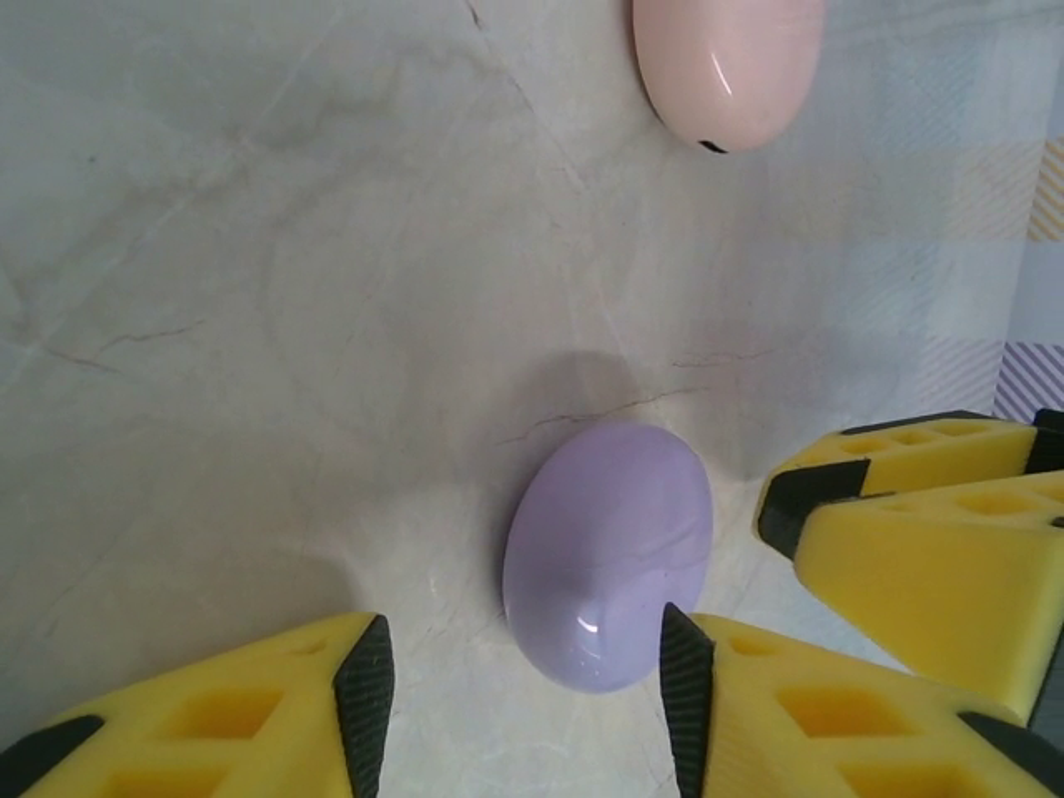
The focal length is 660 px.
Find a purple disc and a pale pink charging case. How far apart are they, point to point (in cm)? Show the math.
Purple disc: pixel (610, 531), depth ≈ 10.5 cm
Pale pink charging case: pixel (725, 65), depth ≈ 11.1 cm
Gap in the image plane ≈ 8.1 cm
Depth gap = 11.1 − 10.5 = 0.6 cm
Straight-line distance = √(gap in the image plane² + depth gap²) = √(8.1² + 0.6²) = 8.1 cm
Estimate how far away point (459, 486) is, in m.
0.10
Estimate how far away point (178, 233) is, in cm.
6.9
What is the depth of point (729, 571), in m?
0.19
